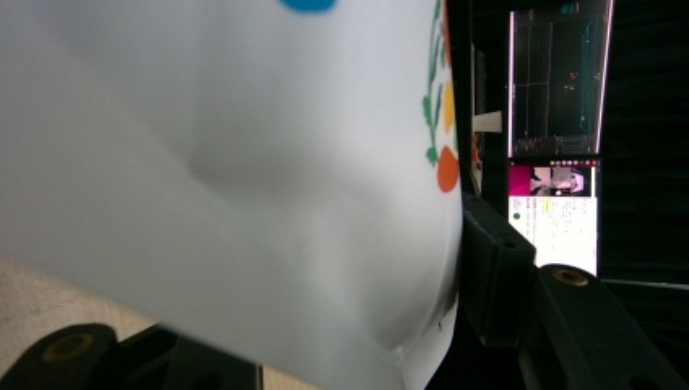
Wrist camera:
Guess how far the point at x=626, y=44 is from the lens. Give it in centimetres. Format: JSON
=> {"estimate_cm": 167.6}
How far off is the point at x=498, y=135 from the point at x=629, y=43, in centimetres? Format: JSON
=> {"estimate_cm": 82.5}
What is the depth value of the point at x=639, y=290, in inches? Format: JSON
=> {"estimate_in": 70.6}
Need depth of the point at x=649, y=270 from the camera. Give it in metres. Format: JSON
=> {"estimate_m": 1.787}
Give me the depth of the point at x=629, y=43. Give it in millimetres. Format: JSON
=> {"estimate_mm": 1673}
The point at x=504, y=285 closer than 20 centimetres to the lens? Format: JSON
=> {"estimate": true}
